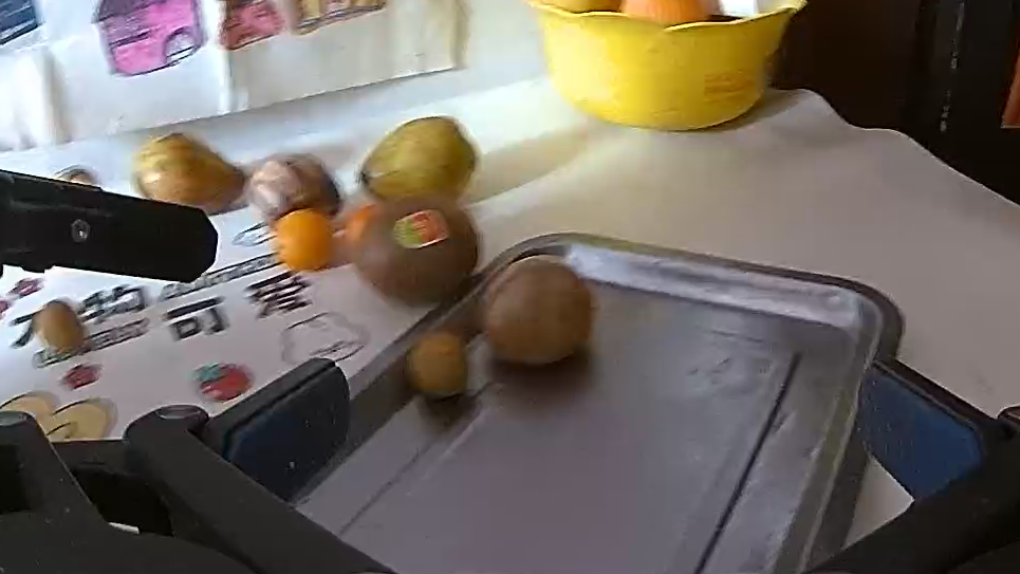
To centre the small smooth orange at (303, 237) in the photo, should the camera be panned right or left?
(A) left (B) right
A
Would someone who claims the tray at (702, 446) lies left of the image centre be mistaken?
(A) no (B) yes
B
After rotating the image 360 degrees, is the small smooth orange at (303, 237) on the right or left of the brown round fruit at (538, 308)?
(A) right (B) left
B
If someone looks at this photo as it is, which side, left or right, should they search for the tray at (702, 446)?
(A) right (B) left
A
